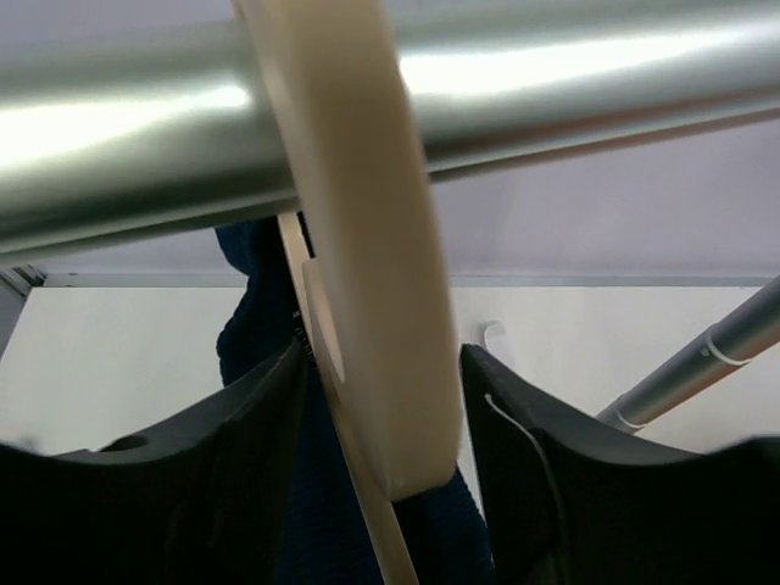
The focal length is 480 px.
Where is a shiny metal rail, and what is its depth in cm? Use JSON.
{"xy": [748, 332], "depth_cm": 19.6}
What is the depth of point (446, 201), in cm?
54.3
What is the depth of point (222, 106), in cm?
8.2
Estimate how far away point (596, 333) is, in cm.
62.1
